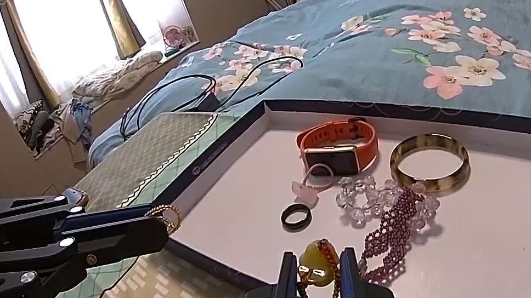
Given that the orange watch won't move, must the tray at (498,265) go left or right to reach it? left
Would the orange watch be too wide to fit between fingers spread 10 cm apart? no
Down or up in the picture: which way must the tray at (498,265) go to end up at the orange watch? up
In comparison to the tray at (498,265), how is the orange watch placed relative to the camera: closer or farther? farther
